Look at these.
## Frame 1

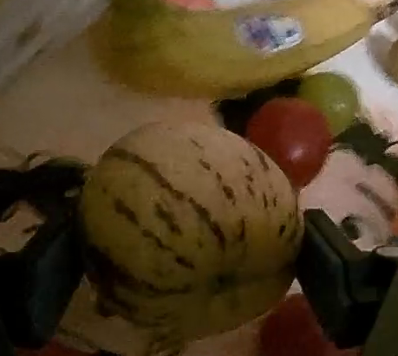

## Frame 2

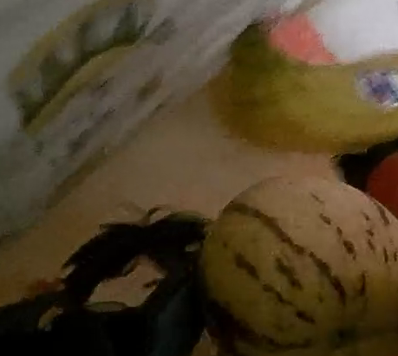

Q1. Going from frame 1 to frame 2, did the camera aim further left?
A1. yes

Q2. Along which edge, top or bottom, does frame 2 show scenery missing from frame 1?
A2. top

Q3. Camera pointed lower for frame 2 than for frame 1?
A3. no

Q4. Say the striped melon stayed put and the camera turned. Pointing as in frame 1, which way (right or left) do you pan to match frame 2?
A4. left

